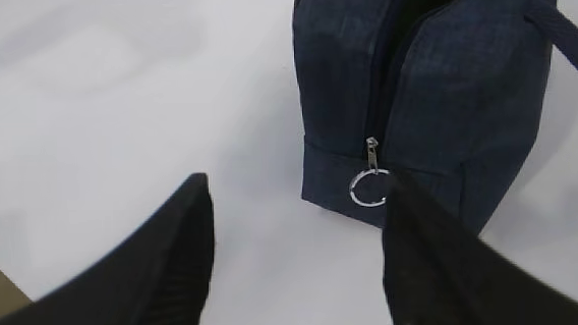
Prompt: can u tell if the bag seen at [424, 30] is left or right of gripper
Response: For the bag seen at [424, 30], it's right.

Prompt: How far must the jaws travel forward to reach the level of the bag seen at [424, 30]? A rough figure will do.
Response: Estimated 14cm.

